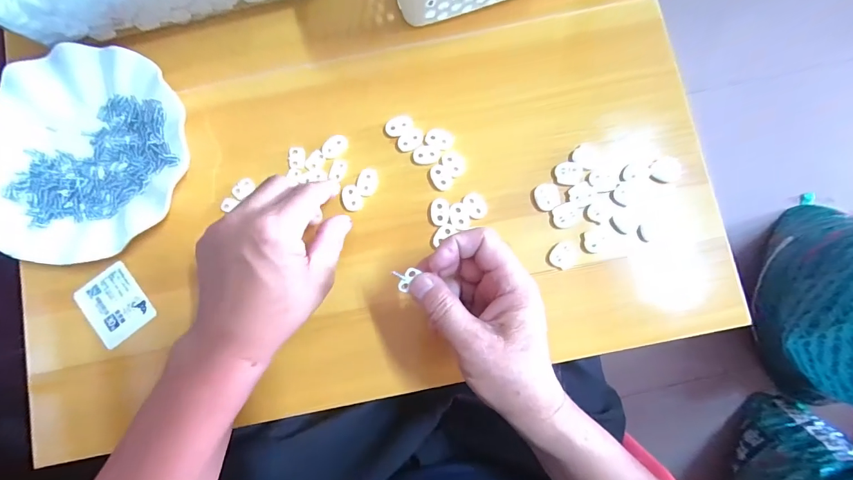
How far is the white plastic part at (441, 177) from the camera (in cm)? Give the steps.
Edge pixels: (431, 167), (449, 189)
Real span ~ 2.4 cm
Apparent span = sqrt((449 - 431)**2 + (189 - 167)**2) = 28 px
Focal length ~ 380 px
Depth = focal length * real span / apparent span = 380 * 2.4 / 28 = 32.6 cm
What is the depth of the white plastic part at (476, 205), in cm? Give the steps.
Edge pixels: (469, 193), (482, 218)
Real span ~ 2.4 cm
Apparent span = sqrt((482 - 469)**2 + (218 - 193)**2) = 28 px
Depth = focal length * real span / apparent span = 380 * 2.4 / 28 = 32.6 cm
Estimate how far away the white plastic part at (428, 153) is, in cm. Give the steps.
Edge pixels: (412, 154), (441, 154)
Real span ~ 2.5 cm
Apparent span = 441 - 412 = 29 px
Depth = focal length * real span / apparent span = 380 * 2.5 / 29 = 32.8 cm
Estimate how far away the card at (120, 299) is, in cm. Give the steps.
Edge pixels: (94, 277), (134, 333)
Real span ~ 5.9 cm
Apparent span = sqrt((134 - 94)**2 + (333 - 277)**2) = 69 px
Depth = focal length * real span / apparent span = 380 * 5.9 / 69 = 32.5 cm
